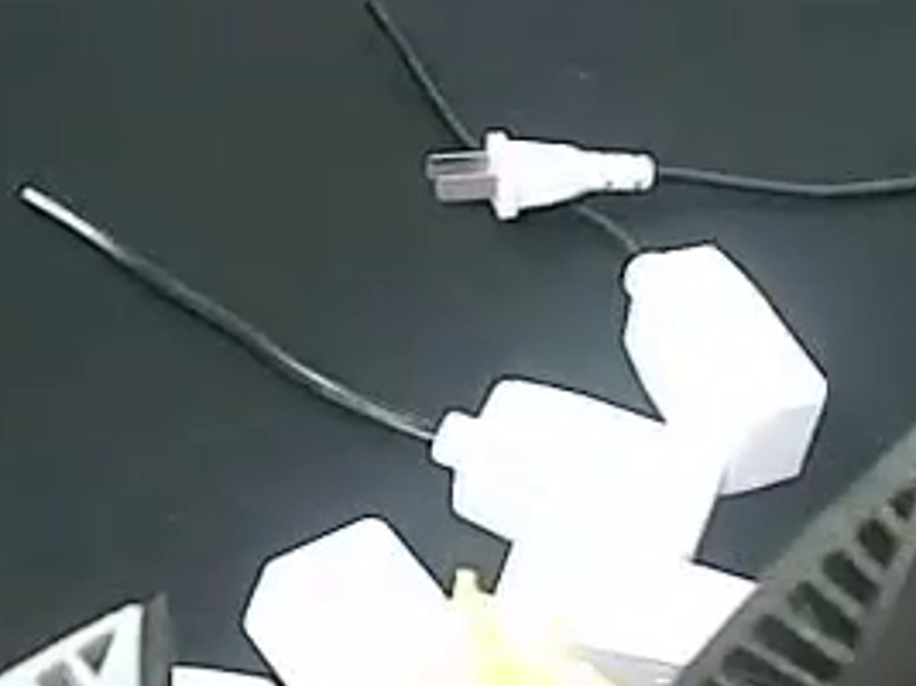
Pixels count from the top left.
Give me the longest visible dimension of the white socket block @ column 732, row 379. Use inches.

2.2

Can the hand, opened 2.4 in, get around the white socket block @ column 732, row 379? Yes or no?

Yes.

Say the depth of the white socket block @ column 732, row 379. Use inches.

12.1

